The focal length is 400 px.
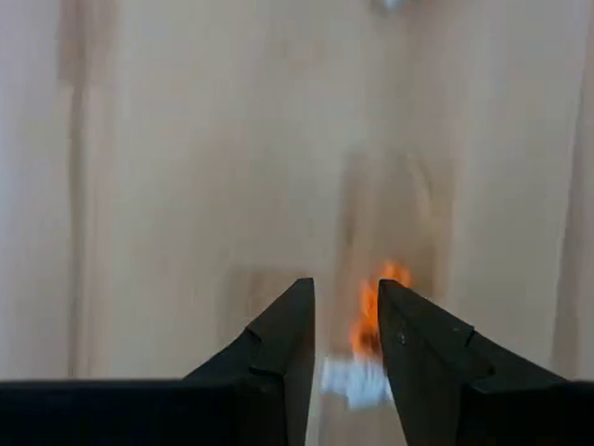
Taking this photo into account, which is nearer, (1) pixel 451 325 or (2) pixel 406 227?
(1) pixel 451 325

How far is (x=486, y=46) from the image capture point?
14.7cm

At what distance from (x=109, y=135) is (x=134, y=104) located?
0.015 m

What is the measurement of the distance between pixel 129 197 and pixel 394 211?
0.101 meters

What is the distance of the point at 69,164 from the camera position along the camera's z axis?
15.5cm

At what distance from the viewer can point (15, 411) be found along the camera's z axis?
0.118ft

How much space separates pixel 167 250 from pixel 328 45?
0.098m

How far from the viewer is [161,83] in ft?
0.499

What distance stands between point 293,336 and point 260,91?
106mm

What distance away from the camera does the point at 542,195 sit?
0.148m

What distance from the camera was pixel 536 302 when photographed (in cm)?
15.0

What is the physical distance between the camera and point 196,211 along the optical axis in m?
0.154

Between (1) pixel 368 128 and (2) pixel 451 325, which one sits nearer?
(2) pixel 451 325

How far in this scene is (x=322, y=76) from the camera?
150 mm

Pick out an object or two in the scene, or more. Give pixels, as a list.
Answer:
- orange trinket (369, 311)

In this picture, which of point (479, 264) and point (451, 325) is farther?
point (479, 264)

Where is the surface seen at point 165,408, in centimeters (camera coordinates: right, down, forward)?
(-1.2, 1.6, 3.5)

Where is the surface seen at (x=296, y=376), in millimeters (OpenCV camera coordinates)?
(0, 26, 67)
